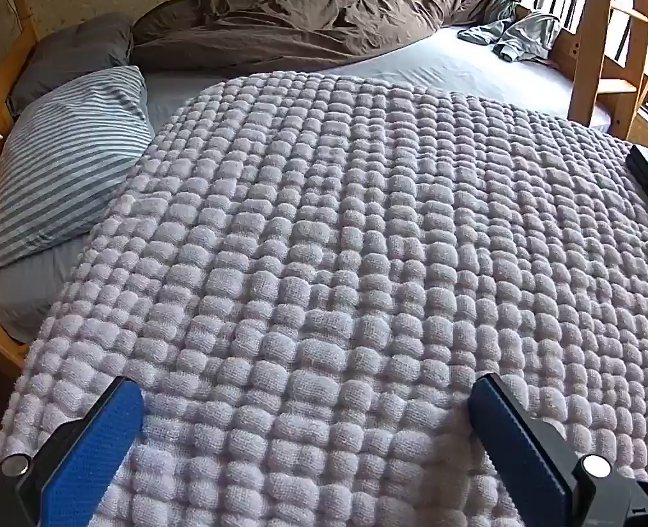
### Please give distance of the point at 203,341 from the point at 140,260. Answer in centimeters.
4.9 centimeters

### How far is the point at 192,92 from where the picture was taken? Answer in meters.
1.003 meters

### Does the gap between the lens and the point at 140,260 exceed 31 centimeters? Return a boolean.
false

